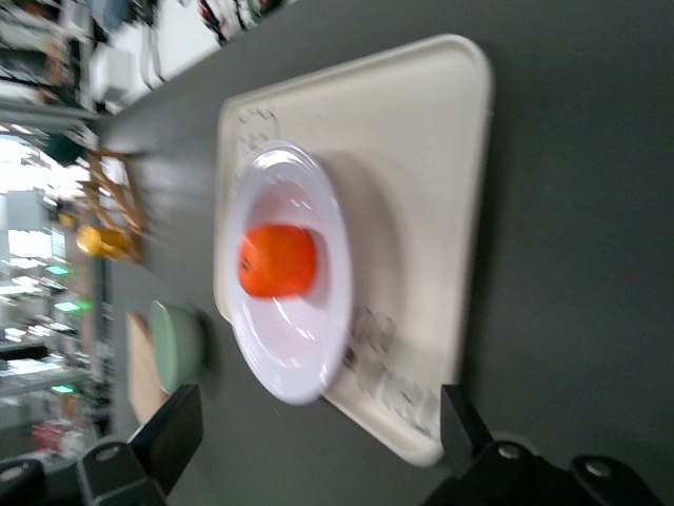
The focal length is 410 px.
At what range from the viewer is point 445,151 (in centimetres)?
25.0

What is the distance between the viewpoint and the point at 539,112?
0.674ft

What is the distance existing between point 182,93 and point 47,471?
2.195 ft

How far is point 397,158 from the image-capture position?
28.3 cm

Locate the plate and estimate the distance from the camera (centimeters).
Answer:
[300, 358], 35.9 centimeters

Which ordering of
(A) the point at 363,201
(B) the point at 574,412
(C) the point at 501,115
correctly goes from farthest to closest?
(A) the point at 363,201, (C) the point at 501,115, (B) the point at 574,412

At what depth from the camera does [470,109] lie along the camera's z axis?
0.772 feet

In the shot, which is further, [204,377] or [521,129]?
[204,377]

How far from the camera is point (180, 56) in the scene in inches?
27.77

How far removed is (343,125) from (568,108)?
0.574 feet

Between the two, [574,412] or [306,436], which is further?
[306,436]

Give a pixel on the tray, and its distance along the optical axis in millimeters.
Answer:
(432, 178), 259 millimeters

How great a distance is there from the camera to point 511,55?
8.51 inches

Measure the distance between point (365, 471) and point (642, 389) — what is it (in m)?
0.217

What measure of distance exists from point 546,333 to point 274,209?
28.1 cm

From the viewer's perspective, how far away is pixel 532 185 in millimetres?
210

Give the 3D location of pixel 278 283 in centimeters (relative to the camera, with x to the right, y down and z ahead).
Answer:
(-5.1, 2.4, 33.8)

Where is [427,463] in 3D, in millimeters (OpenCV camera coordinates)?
(58, 140, 271)

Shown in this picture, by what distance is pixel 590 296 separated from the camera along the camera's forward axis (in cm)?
18.9
